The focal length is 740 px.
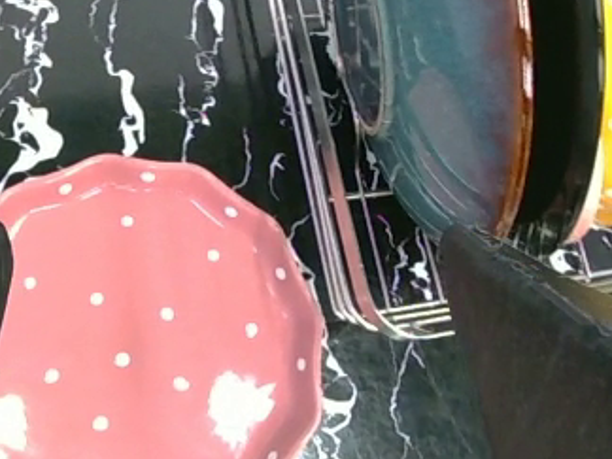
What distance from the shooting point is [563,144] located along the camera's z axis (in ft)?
0.82

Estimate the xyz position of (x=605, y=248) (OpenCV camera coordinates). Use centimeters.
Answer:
(17.7, 1.0, 45.8)

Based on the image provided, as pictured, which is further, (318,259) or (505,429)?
(318,259)

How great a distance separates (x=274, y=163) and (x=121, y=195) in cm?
9.1

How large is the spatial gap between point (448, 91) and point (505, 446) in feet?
0.51

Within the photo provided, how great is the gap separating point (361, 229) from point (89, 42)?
0.19 metres

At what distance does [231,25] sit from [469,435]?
0.874 feet

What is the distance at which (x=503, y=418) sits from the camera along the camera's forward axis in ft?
0.41

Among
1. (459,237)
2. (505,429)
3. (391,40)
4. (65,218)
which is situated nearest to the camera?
(505,429)

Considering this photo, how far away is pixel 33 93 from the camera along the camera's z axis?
0.40 m

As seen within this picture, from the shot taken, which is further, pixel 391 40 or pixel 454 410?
pixel 454 410

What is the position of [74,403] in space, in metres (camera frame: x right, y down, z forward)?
(-0.112, 0.084, 0.358)

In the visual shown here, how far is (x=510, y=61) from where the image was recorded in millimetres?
229

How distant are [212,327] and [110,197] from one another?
85 millimetres

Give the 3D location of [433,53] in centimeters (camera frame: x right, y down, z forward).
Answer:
(4.4, -6.1, 25.4)

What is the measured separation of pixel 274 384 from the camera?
382 mm

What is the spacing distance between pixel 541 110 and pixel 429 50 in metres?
0.04

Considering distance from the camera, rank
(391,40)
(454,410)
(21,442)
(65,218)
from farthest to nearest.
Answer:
1. (454,410)
2. (65,218)
3. (21,442)
4. (391,40)

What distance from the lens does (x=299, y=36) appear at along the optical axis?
439 mm

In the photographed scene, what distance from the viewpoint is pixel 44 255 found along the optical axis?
0.37 metres

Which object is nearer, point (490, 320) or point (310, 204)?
point (490, 320)

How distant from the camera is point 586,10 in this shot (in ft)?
0.73

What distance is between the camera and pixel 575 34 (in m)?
0.23
